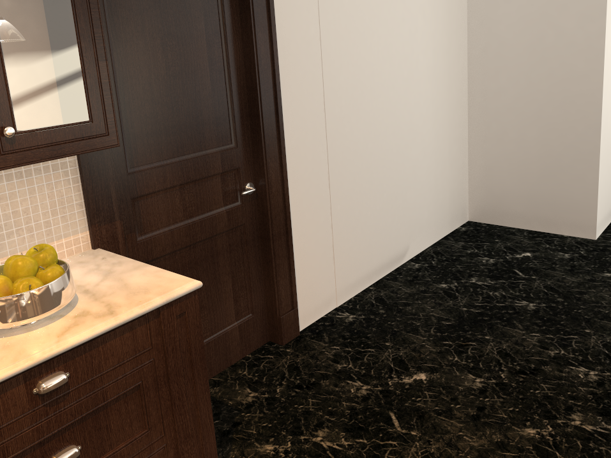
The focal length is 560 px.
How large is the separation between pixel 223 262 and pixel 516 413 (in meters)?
1.53

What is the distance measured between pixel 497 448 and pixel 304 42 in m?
2.15

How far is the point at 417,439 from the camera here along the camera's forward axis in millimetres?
2451

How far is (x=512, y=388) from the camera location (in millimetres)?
2729

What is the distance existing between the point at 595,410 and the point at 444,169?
2.37m

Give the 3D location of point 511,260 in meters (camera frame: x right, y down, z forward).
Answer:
(1.50, 0.23, 4.15)

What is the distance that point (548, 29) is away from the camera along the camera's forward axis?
4146 millimetres

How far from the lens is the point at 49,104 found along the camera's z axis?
1709 mm

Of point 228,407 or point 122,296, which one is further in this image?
point 228,407

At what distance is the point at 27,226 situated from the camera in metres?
2.02

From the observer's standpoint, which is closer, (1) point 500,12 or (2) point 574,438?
(2) point 574,438

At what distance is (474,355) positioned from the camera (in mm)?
3014

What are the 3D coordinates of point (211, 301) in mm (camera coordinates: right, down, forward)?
(-478, 366, 2918)

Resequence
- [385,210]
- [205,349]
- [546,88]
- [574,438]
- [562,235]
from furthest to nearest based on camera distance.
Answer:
[562,235]
[546,88]
[385,210]
[205,349]
[574,438]

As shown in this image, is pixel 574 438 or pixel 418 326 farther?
pixel 418 326

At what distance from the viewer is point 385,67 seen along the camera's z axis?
12.0 ft

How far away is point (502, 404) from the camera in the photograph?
2.63 metres

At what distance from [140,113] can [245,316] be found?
127 centimetres

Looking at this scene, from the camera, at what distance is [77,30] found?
5.67 ft

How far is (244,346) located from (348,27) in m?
1.94

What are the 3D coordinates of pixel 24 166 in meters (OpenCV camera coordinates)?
(-0.99, -0.22, 1.97)

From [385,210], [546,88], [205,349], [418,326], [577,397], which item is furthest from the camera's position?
[546,88]

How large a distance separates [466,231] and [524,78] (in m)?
1.33
